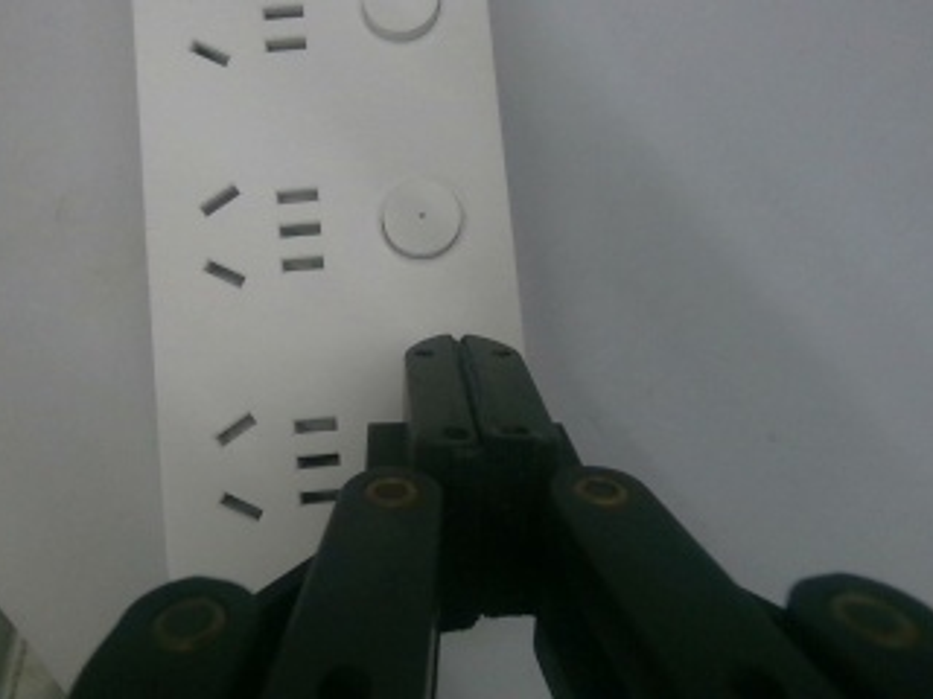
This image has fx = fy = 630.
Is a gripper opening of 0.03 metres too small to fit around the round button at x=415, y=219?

no

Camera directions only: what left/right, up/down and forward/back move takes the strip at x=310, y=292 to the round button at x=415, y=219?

0.019 metres to the right; 0.013 metres up; 0.001 metres back

